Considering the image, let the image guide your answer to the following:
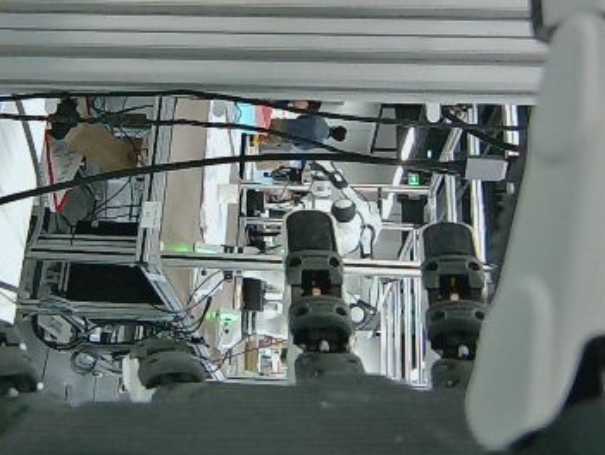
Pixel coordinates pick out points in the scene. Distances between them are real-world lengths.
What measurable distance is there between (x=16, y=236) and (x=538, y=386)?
110.6 centimetres

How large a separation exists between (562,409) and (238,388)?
0.05 metres

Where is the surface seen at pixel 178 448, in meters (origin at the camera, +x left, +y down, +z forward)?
(0.016, 0.028, 0.102)

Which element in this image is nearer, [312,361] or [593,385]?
[593,385]

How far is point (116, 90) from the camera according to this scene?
0.47 metres

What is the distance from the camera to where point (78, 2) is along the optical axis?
474 millimetres

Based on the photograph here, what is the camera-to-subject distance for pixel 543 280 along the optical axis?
0.312 ft

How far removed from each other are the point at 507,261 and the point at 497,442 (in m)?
0.02

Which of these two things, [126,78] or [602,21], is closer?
[602,21]

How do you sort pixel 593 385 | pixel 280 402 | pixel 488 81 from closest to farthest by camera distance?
1. pixel 593 385
2. pixel 280 402
3. pixel 488 81

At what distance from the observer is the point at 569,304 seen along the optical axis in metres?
0.09

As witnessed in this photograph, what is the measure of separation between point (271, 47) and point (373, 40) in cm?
5.9

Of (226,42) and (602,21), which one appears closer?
(602,21)

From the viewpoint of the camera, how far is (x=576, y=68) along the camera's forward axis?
0.10m

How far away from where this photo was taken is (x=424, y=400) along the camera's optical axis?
120 mm

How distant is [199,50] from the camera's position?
0.47 metres

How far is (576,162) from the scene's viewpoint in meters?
0.10

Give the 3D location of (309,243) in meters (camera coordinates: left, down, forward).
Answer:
(-0.002, 0.005, 0.262)

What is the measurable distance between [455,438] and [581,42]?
53 millimetres

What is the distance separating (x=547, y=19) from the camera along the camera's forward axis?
4.12 inches

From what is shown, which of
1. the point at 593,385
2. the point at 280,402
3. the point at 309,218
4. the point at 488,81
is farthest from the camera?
the point at 488,81

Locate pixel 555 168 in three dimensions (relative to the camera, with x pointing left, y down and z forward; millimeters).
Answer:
(-30, -7, 98)
